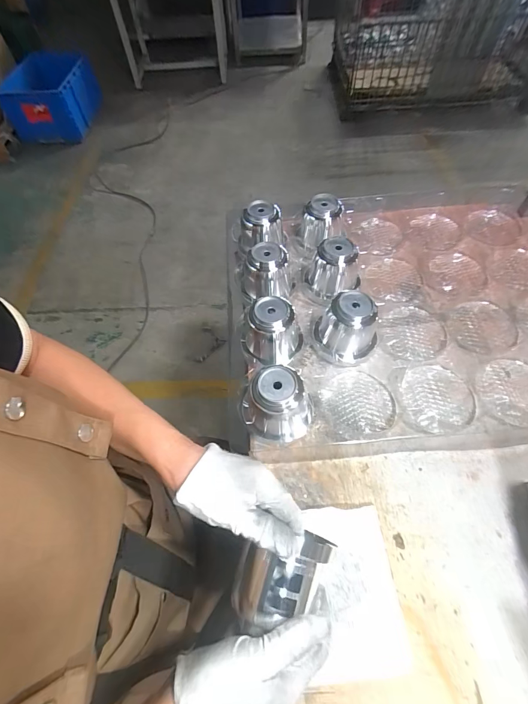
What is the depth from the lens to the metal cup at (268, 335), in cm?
46.0
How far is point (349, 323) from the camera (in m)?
0.42
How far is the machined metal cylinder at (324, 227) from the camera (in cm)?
57.3
